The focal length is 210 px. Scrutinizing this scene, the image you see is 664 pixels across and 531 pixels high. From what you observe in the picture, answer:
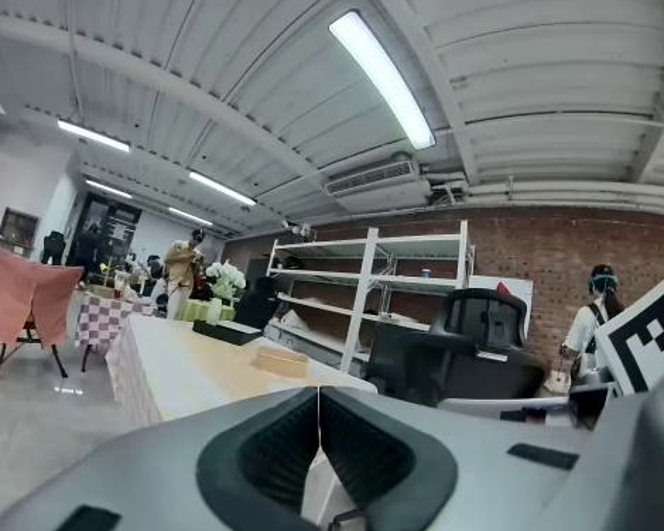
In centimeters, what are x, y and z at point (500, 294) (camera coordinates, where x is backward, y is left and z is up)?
(-56.5, -51.9, -8.0)

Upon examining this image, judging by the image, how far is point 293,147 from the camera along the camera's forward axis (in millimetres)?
2574

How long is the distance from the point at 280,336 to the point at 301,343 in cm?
60.3

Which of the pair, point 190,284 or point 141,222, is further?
point 141,222

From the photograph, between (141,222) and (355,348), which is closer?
(355,348)

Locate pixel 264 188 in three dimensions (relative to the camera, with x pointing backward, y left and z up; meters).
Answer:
(-3.756, 1.222, 1.446)

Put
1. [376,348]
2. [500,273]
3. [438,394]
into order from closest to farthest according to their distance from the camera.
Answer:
[438,394], [376,348], [500,273]

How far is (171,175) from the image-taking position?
11.311 ft

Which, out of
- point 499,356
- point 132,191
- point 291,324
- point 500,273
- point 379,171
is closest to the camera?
point 499,356

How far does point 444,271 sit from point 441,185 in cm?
97.4

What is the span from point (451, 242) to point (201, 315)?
2.64m

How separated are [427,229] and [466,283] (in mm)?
994

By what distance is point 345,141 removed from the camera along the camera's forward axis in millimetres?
2344

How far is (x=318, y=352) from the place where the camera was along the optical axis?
120.48 inches

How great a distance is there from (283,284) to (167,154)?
10.406 feet

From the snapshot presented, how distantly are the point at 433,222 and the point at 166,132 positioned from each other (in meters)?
3.91

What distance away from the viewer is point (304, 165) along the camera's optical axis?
2.76m

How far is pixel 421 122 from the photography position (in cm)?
143.3

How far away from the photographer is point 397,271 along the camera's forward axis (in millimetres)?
2740

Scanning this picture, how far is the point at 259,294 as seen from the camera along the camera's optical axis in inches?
58.13

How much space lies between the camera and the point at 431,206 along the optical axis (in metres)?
2.58

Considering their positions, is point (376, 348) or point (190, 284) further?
point (190, 284)

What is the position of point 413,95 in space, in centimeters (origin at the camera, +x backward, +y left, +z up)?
(-124.1, -57.1, 117.7)
